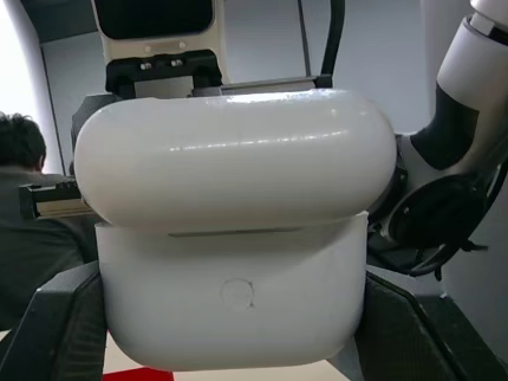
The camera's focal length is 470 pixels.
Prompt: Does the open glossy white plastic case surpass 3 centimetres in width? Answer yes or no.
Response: yes

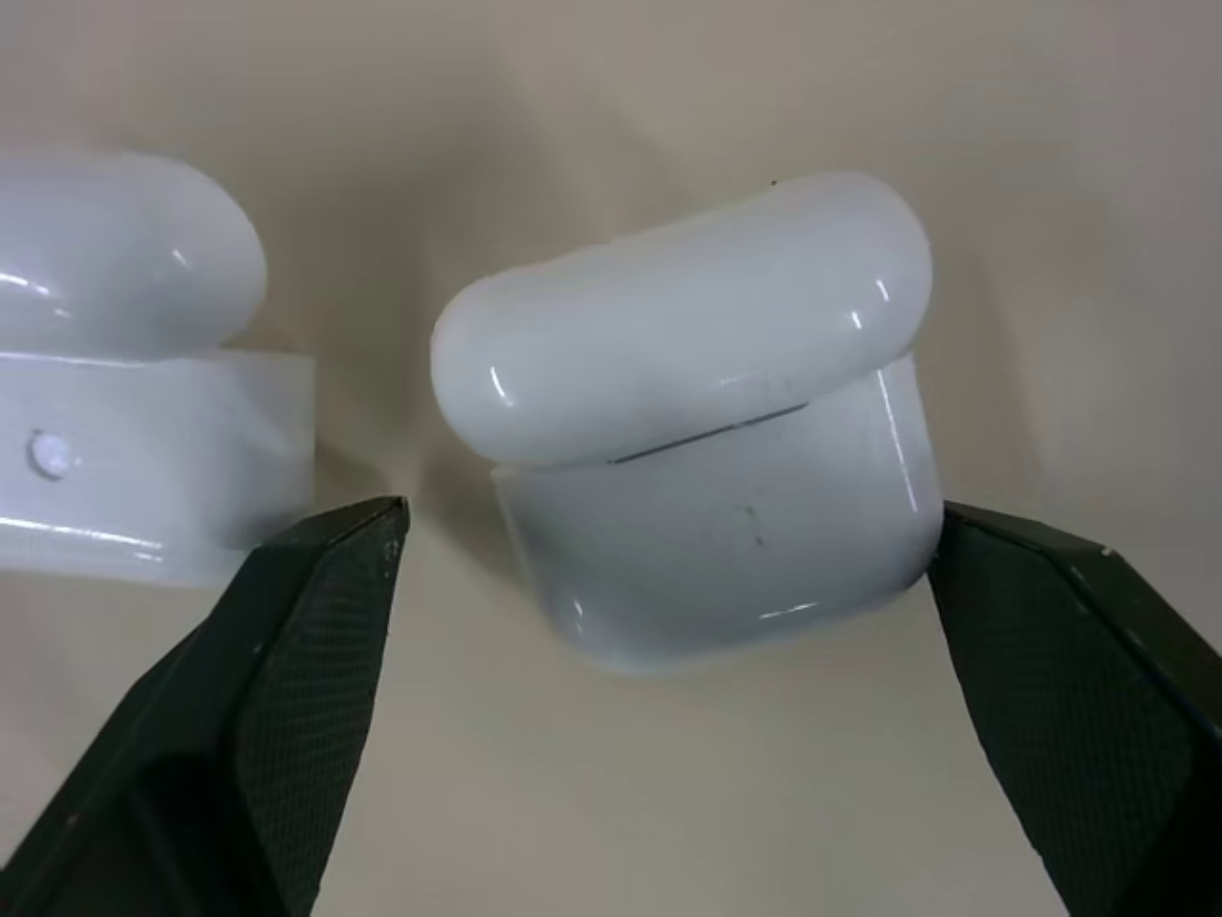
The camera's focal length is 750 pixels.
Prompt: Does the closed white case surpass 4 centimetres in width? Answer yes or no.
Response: yes

